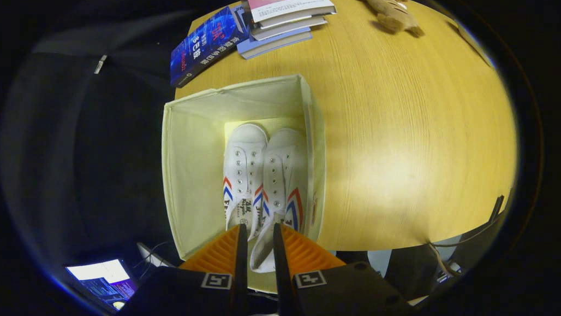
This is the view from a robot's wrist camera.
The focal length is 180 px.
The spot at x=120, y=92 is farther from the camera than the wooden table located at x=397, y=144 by 262 mm.
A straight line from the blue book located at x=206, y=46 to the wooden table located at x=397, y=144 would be 468 mm long.
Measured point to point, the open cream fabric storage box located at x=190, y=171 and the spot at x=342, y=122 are 275 mm apart.
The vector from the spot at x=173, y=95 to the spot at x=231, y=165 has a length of 798 mm.
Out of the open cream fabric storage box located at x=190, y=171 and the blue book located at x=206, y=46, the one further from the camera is the blue book.
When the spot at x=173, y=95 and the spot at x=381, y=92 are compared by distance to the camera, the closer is the spot at x=381, y=92.
